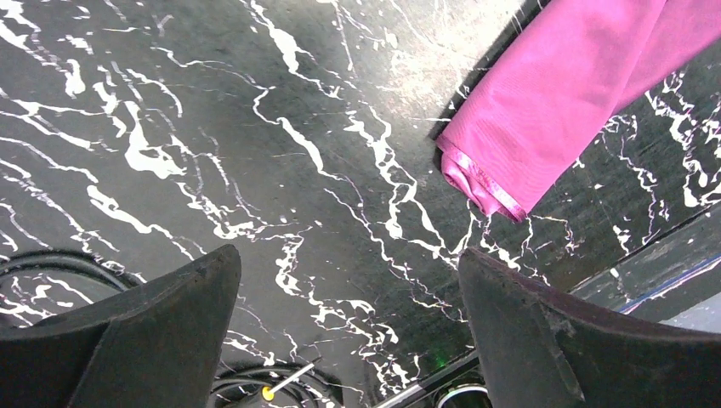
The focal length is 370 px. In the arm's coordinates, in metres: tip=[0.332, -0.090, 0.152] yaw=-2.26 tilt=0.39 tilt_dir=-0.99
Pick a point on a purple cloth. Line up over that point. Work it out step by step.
Purple cloth: at (597, 50)
Going straight down, the gripper lands at: (327, 142)
Gap right in the image ~ 0.170 m
Gap up in the image ~ 0.065 m
Image right, in the arm's axes = (cos(yaw), sin(yaw)) = (cos(-2.26), sin(-2.26)) = (-0.636, -0.772)
Image up, in the arm's axes = (-sin(yaw), cos(yaw)) = (0.772, -0.636)
Move = gap right * image right + gap up * image up = 0.170 * (-0.636, -0.772) + 0.065 * (0.772, -0.636) = (-0.058, -0.173) m
Goal = tip + move = (0.332, -0.090) + (-0.058, -0.173) = (0.274, -0.263) m
Length of the move = sqrt((-0.058)**2 + (-0.173)**2) = 0.182 m
Already lined up (within 0.02 m)? 0.182 >= 0.02, so no
